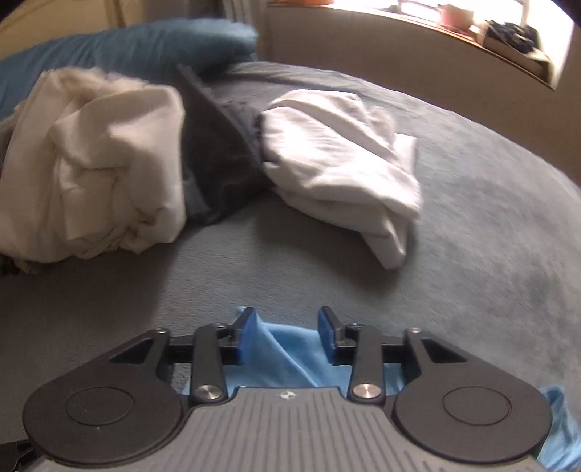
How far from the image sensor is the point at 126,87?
225 millimetres

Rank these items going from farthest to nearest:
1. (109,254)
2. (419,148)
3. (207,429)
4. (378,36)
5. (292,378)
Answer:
1. (378,36)
2. (419,148)
3. (109,254)
4. (292,378)
5. (207,429)

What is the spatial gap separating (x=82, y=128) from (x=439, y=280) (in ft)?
1.343

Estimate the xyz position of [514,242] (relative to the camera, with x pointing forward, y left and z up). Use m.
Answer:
(0.260, -0.291, 0.011)

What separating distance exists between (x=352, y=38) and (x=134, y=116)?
115.9 centimetres

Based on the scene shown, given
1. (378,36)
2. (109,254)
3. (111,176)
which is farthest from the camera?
(378,36)

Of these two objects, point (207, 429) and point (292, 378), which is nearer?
point (207, 429)

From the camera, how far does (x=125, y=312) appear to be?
0.722 feet

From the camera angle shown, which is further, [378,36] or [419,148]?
[378,36]

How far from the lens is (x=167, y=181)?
217mm

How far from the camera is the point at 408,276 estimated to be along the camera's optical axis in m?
0.238

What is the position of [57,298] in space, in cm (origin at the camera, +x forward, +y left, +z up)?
(22.6, 26.5, -5.5)

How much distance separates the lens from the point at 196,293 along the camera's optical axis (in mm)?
232

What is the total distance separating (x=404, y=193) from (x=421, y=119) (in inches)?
11.26

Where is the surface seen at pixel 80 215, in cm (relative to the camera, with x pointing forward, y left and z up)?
(21.7, 21.2, 3.6)

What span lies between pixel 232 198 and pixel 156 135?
107mm

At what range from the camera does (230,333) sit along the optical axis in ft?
0.308

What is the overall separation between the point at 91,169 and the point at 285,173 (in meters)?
0.206

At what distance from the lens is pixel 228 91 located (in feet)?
1.524

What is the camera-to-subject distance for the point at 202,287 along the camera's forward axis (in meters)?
0.235

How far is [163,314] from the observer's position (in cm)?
21.9

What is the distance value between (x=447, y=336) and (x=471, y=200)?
202 millimetres
